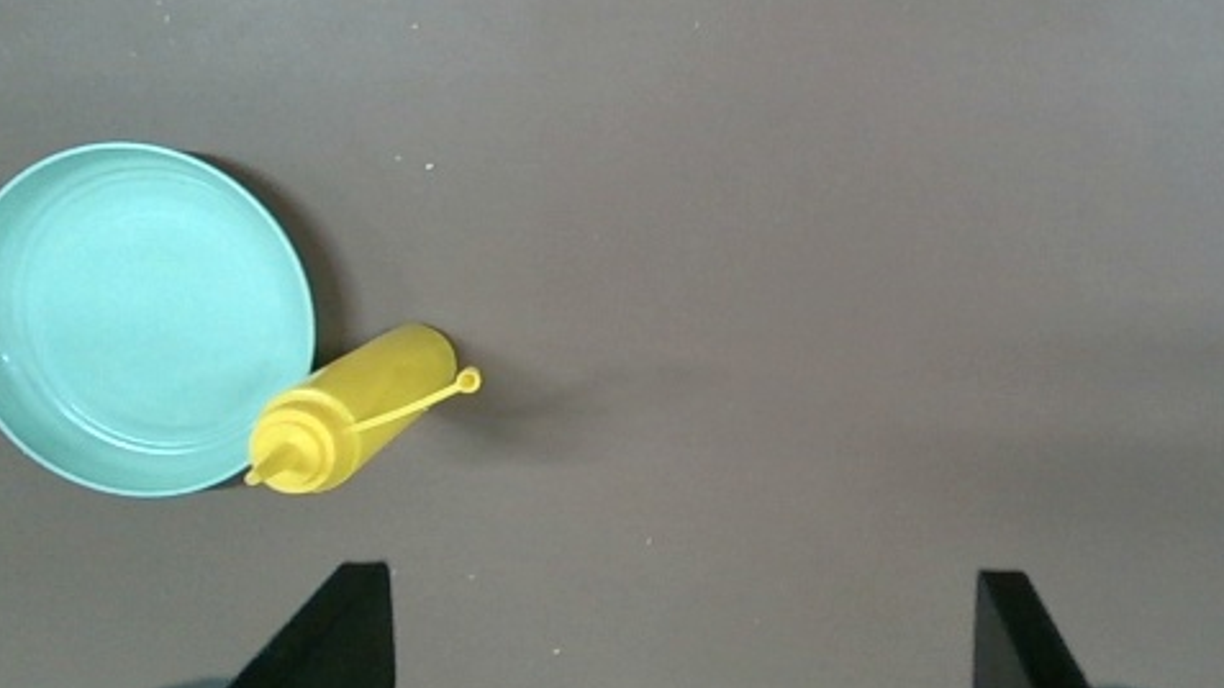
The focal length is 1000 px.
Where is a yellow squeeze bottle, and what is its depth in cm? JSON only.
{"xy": [327, 424], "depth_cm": 42.3}
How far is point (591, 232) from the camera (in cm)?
55.4
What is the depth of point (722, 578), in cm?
57.9
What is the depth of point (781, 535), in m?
0.575
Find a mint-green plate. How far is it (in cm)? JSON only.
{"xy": [132, 301], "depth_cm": 55.9}
